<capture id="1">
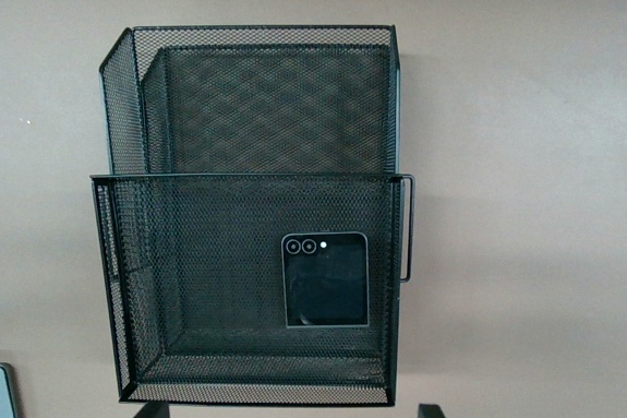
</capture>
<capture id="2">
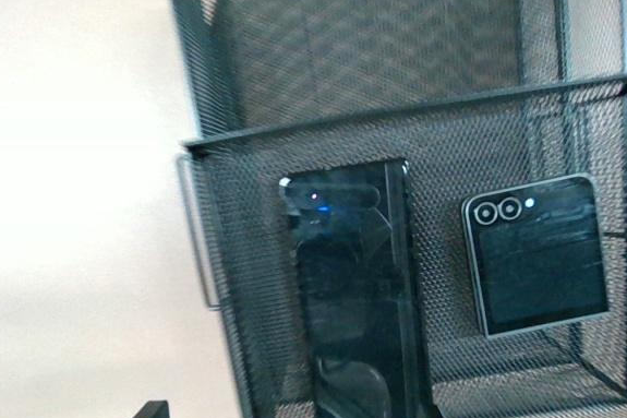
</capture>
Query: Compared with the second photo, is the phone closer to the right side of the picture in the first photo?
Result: no
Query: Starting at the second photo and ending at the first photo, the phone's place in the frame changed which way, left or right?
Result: left
